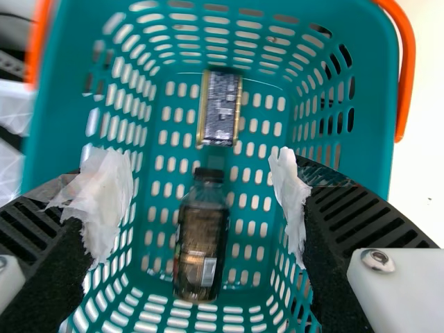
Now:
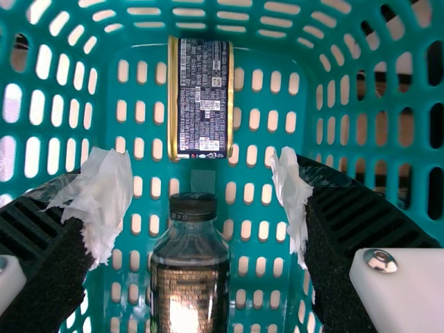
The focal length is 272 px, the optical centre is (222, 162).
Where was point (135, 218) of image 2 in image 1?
[168, 186]
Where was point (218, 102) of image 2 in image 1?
[230, 109]
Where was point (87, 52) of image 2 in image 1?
[151, 75]
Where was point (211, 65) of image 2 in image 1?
[228, 87]
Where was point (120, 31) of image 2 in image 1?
[173, 64]
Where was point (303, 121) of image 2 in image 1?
[286, 129]
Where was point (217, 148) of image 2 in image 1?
[228, 137]
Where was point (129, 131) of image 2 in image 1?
[170, 127]
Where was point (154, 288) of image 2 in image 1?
[181, 220]
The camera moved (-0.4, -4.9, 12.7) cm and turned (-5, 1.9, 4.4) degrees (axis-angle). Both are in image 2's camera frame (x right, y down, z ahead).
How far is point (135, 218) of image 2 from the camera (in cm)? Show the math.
In image 1: (168, 186)
Lens distortion: small
Corrected for the turn = (168, 186) rotated by (5, -1.9, -4.4) degrees = (160, 167)
Parallax in y = 167 - 218 = -51 px
Pixels from centre = 167 - 162 = 5 px
Depth = (focal length * move down - pixels from centre * move ahead) / parallax = (272 * (-4.9) - 5 * 12.7) / (-51) = (-1332.8 - 63.5) / (-51) = -1396.3 / (-51) = 27.4 cm
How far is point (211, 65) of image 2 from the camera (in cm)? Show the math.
In image 1: (228, 87)
Lens distortion: small
Corrected for the turn = (228, 87) rotated by (5, -1.9, -4.4) degrees = (212, 61)
Parallax in y = 61 - 65 = -4 px, too small to triangulate
Estimated depth ≈ 22.1 cm
